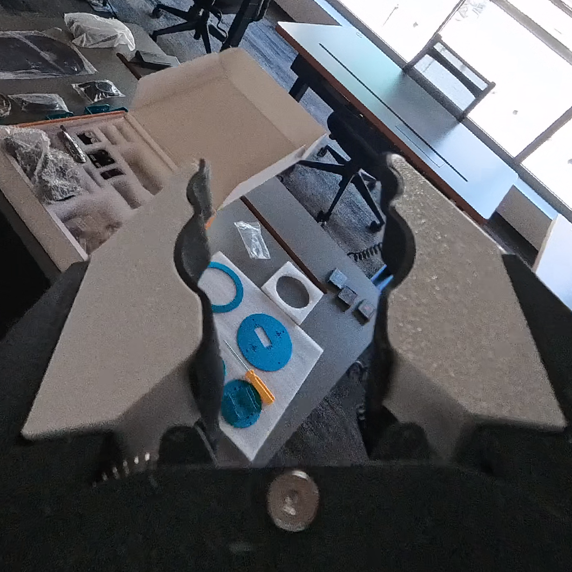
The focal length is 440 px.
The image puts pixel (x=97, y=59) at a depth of 1112 mm.
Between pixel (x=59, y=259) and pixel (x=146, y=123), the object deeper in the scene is pixel (x=146, y=123).
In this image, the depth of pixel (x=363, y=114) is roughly 1683 mm.
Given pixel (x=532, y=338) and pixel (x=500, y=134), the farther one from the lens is pixel (x=500, y=134).
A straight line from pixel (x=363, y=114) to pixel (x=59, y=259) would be 1335 mm long.
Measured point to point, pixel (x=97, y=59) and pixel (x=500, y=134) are 3350 mm apart.
